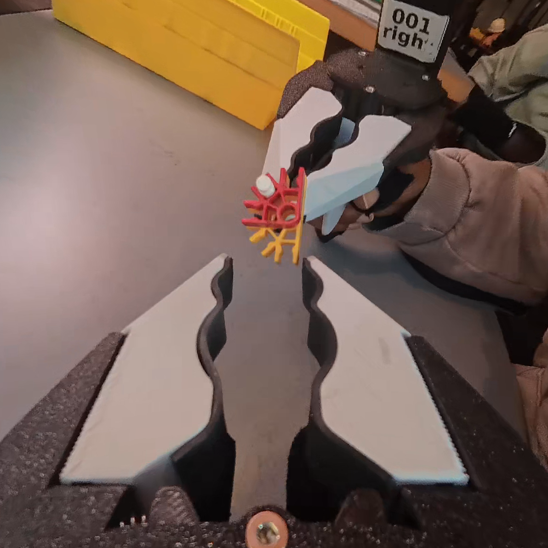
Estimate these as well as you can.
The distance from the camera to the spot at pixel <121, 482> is 0.060 m.
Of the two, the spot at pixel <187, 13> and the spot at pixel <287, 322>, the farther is the spot at pixel <187, 13>.
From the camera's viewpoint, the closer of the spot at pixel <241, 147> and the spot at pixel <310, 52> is the spot at pixel <241, 147>.
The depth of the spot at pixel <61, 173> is 0.269 m.
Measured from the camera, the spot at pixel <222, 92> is 0.439 m away.
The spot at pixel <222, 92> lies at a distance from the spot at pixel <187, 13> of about 0.077 m.
